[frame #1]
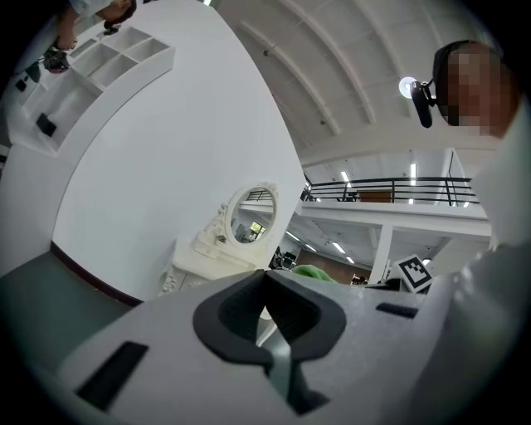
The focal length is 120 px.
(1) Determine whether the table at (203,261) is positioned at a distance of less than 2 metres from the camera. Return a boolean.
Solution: true
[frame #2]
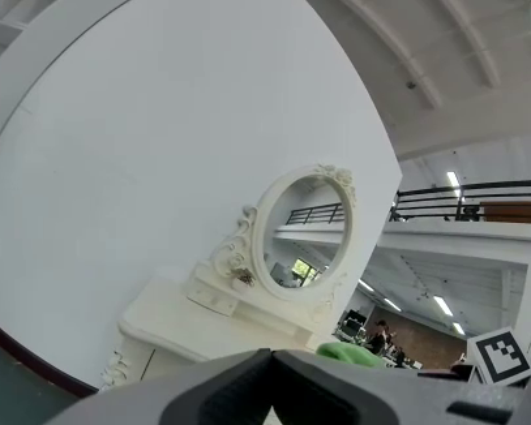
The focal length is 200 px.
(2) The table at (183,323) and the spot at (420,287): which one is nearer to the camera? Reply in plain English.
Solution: the table at (183,323)
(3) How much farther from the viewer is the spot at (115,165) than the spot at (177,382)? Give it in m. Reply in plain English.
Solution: Close to 0.62 metres.
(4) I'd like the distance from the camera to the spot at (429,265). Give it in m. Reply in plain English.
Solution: I'd estimate 3.18 metres.
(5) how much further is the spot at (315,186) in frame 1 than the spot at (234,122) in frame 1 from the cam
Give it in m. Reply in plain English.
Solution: Around 3.49 metres, I think.
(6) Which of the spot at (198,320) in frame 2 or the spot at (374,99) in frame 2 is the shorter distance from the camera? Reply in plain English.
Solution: The spot at (198,320) in frame 2, by the look of it.
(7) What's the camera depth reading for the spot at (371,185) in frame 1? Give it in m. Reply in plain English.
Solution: Looks like 3.17 metres.
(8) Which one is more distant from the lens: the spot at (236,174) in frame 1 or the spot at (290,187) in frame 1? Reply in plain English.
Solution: The spot at (290,187) in frame 1.
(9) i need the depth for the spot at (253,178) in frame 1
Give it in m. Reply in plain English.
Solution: It's about 1.19 metres away.
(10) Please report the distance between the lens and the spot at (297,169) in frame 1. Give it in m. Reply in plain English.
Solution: Depth: 1.58 metres.
